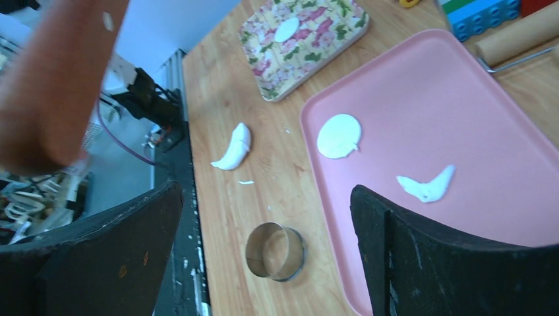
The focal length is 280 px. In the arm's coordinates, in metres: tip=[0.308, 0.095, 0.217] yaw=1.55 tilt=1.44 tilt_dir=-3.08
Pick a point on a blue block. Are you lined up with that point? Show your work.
Blue block: pixel (480, 16)
Spot straight below the gripper: (377, 256)
Offset right in the picture ≈ 0.168 m
Offset up in the picture ≈ 0.233 m
Picture right, in the arm's axes = (cos(yaw), sin(yaw)) = (cos(1.55), sin(1.55)) = (0.021, 1.000)
Picture up, in the arm's axes = (-sin(yaw), cos(yaw)) = (-1.000, 0.021)
Move = offset right × picture right + offset up × picture up = 0.168 × (0.021, 1.000) + 0.233 × (-1.000, 0.021) = (-0.229, 0.173) m
Goal = tip + move = (0.308, 0.095) + (-0.229, 0.173) = (0.079, 0.268) m
Length of the move = √((-0.229)² + 0.173²) = 0.287 m
Lined up (within 0.02 m)? 0.287 ≥ 0.02, so no
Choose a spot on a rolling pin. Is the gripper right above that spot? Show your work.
Rolling pin: pixel (521, 33)
Spot straight below the gripper: (377, 256)
Offset right in the picture ≈ 0.187 m
Offset up in the picture ≈ 0.186 m
Picture right, in the arm's axes = (cos(yaw), sin(yaw)) = (cos(1.55), sin(1.55)) = (0.021, 1.000)
Picture up, in the arm's axes = (-sin(yaw), cos(yaw)) = (-1.000, 0.021)
Move = offset right × picture right + offset up × picture up = 0.187 × (0.021, 1.000) + 0.186 × (-1.000, 0.021) = (-0.182, 0.191) m
Goal = tip + move = (0.308, 0.095) + (-0.182, 0.191) = (0.126, 0.286) m
Length of the move = √((-0.182)² + 0.191²) = 0.264 m
Lined up (within 0.02 m)? 0.264 ≥ 0.02, so no
